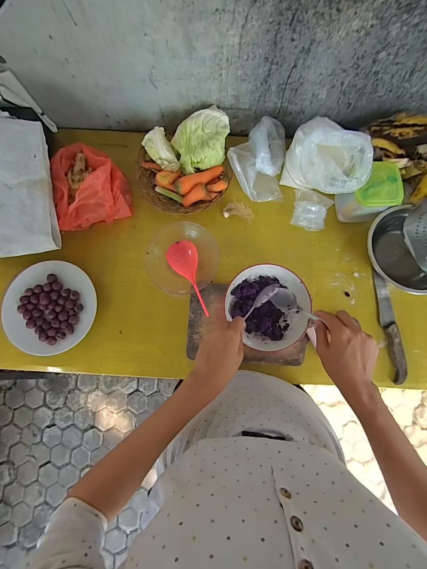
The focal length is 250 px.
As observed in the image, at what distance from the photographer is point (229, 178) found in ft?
1.932

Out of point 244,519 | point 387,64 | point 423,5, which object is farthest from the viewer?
point 387,64

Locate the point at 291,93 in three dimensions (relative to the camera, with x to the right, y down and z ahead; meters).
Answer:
(0.166, -0.406, 0.537)

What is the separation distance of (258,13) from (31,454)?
1.767 m

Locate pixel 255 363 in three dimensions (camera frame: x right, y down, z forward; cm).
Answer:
(8.9, 16.9, 54.3)

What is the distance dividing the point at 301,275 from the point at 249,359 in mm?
228

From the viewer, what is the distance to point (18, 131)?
1.604 feet

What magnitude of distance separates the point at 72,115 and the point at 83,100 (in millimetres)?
72

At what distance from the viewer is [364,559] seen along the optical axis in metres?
0.178

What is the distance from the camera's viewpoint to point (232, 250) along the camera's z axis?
1.956ft

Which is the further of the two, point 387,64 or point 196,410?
point 387,64

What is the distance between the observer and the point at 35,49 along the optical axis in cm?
46.8

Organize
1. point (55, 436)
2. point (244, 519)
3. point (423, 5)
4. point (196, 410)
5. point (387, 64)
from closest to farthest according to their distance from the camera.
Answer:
1. point (244, 519)
2. point (196, 410)
3. point (423, 5)
4. point (387, 64)
5. point (55, 436)

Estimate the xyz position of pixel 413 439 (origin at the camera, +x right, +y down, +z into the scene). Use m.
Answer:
(0.974, 0.759, 1.238)

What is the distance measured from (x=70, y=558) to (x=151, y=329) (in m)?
0.382

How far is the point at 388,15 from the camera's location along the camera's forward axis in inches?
15.68

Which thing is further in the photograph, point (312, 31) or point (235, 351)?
point (312, 31)

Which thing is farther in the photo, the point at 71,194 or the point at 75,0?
the point at 71,194

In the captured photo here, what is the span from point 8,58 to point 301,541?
0.831 meters

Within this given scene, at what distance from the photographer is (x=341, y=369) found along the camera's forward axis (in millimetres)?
351

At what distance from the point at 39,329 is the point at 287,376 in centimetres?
54.9

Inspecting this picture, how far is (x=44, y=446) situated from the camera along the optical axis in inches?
48.36

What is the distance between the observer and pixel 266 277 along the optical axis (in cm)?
55.0
